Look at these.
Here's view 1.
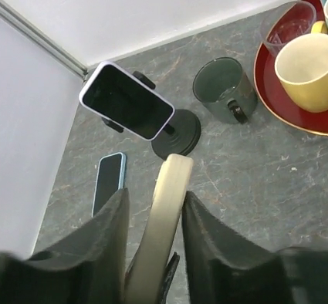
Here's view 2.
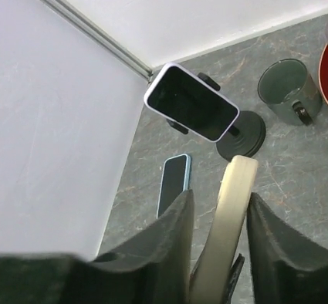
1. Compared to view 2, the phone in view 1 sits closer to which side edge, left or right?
left
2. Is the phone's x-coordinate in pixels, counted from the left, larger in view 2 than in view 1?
yes
